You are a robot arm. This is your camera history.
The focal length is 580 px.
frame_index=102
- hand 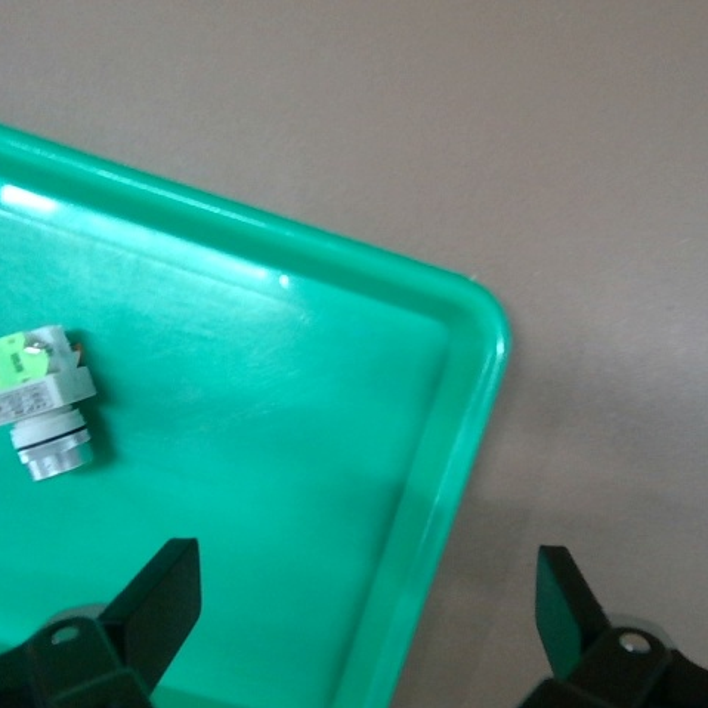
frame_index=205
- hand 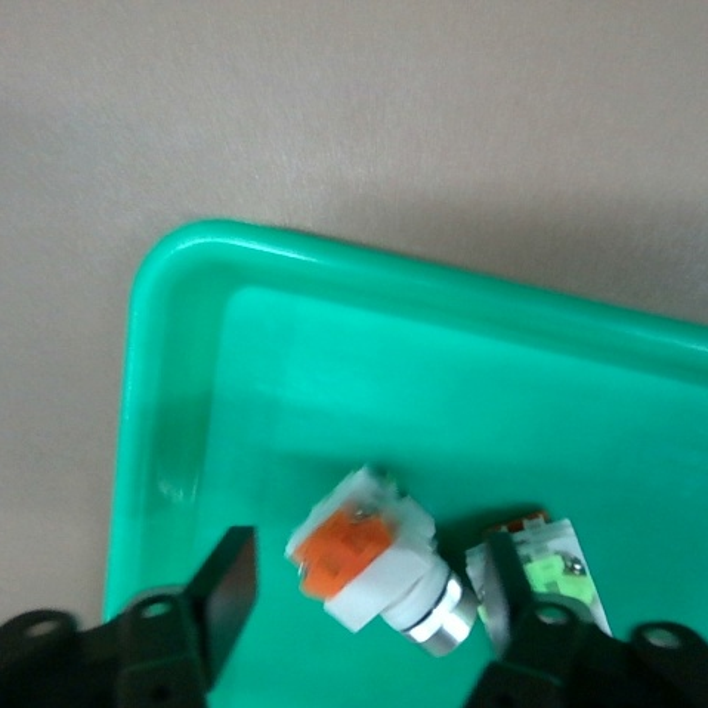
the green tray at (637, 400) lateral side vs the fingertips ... Right.
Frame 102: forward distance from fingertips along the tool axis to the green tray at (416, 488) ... 10.1 centimeters.
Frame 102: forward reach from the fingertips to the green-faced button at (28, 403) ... 7.1 centimeters.
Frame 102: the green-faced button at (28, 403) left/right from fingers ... Left by 14.4 centimeters.
